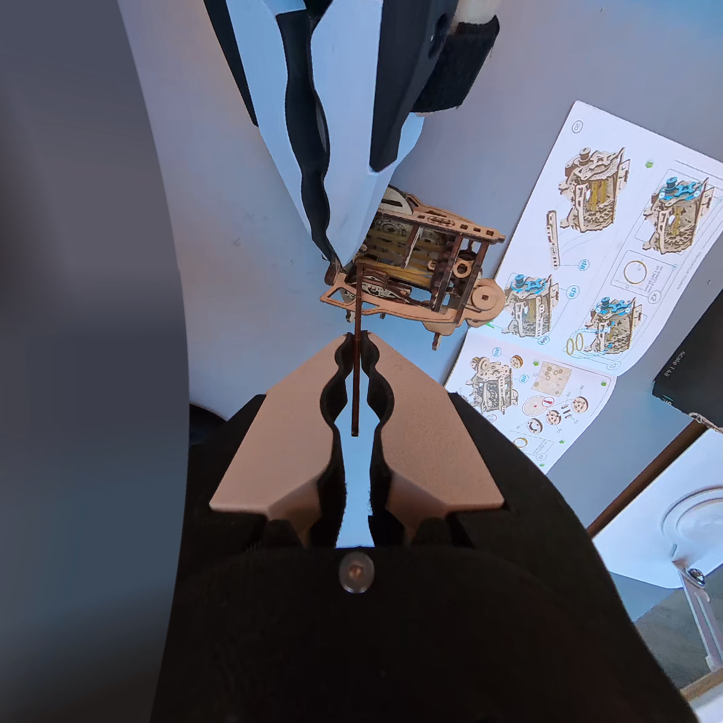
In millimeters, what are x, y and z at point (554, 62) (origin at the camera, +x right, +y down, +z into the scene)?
(114, -176, 179)

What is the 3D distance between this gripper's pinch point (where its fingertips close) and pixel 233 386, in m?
0.16

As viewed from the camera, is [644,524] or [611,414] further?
[644,524]

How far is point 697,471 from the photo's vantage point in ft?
0.99

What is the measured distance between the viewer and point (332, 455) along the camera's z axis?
0.07 metres

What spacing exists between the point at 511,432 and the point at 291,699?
28.8cm

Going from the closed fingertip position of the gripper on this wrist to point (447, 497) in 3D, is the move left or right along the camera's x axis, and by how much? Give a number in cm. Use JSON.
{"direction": "right", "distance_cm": 2.0}

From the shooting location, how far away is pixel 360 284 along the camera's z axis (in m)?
0.16

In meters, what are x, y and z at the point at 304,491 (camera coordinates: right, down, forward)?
(-0.013, 0.029, 0.067)

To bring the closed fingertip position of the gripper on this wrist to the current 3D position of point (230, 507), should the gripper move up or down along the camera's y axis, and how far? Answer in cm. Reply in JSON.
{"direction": "down", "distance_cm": 4.4}

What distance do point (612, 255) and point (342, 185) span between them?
8.48 inches

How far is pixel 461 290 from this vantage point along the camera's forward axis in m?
0.16

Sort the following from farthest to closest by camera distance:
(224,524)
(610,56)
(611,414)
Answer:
(611,414), (610,56), (224,524)

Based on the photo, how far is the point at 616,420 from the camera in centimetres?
28.1

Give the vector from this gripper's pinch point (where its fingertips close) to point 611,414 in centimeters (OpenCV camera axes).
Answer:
(23.1, 6.2, 12.5)

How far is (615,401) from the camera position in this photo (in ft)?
0.90

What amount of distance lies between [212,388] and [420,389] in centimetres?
22.7

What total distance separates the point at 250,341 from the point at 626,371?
321 millimetres

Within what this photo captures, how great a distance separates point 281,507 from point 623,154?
11.14 inches

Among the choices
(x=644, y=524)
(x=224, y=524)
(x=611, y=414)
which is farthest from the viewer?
(x=644, y=524)

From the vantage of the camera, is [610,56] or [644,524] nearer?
[610,56]

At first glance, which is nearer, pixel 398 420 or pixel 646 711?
pixel 646 711

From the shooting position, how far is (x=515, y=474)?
71 millimetres

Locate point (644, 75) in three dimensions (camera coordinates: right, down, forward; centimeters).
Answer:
(16.9, -17.1, 18.1)

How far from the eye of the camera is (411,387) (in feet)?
0.32

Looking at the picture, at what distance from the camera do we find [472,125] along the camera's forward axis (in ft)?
0.63

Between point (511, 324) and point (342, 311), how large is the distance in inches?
5.29
